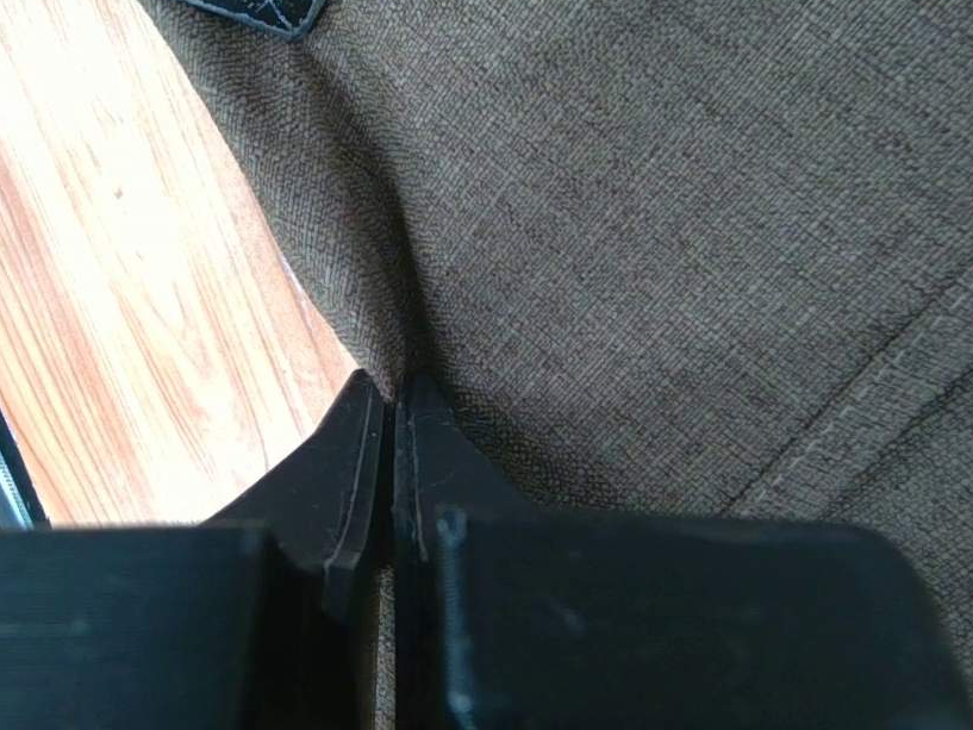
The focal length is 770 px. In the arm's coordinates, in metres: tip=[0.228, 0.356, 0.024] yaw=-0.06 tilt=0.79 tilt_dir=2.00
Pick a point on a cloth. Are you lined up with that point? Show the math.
Cloth: pixel (697, 138)
Going straight down, the gripper lands at: (385, 386)
Gap right in the picture ~ 0.054 m
Gap up in the picture ~ 0.047 m
Picture right, in the arm's axes = (cos(yaw), sin(yaw)) = (cos(-0.06), sin(-0.06)) = (0.998, -0.060)
Picture up, in the arm's axes = (-sin(yaw), cos(yaw)) = (0.060, 0.998)
Move = gap right * picture right + gap up * picture up = 0.054 * (0.998, -0.060) + 0.047 * (0.060, 0.998) = (0.057, 0.044) m
New position = tip + move = (0.228, 0.356) + (0.057, 0.044) = (0.285, 0.400) m
Length of the move = sqrt(0.057**2 + 0.044**2) = 0.072 m
Lined up (within 0.02 m)? 0.072 >= 0.02, so no
